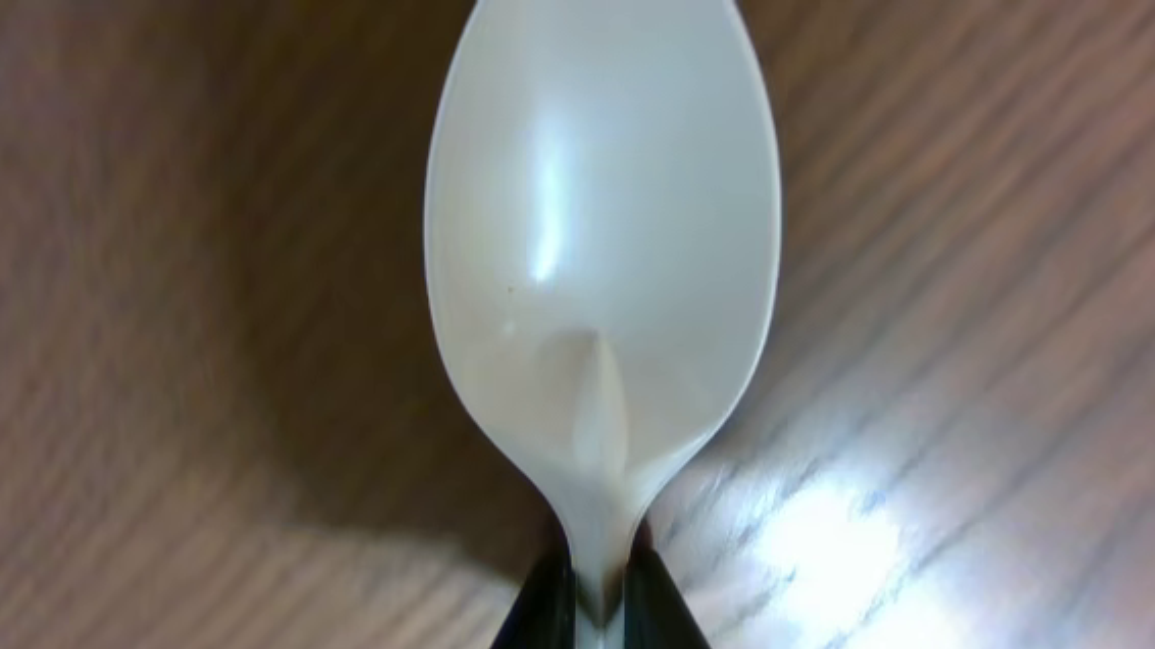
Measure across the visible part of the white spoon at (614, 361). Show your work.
Real span ≈ 3.8 cm
Endpoints: (443, 361), (756, 361)
Span in the image = 756 − 443 = 313 px
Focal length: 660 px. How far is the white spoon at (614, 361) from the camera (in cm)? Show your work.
Depth = focal length × real span / span in the image = 660 × 3.8 / 313 = 8.0 cm
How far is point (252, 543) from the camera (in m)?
0.095
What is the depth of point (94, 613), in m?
0.101
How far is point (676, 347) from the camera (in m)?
0.080
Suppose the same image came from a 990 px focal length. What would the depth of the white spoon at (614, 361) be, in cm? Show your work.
Depth = focal length × real span / span in the image = 990 × 3.8 / 313 = 12.0 cm
